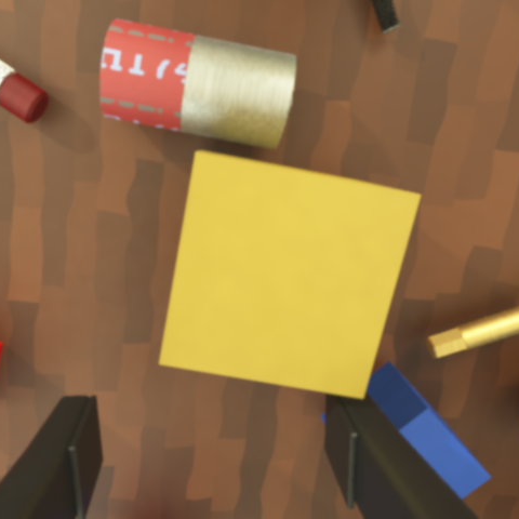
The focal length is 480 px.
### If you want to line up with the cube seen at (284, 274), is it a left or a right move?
right

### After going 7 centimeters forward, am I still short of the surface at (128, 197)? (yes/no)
no

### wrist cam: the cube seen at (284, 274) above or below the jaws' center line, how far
4.8 centimeters up

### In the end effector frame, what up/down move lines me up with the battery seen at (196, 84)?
9.1 centimeters up

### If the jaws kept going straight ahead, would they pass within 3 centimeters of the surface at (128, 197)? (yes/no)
no

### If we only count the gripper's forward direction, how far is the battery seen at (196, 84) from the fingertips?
about 1.1 centimeters

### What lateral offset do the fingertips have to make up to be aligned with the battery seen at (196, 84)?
0.4 centimeters left

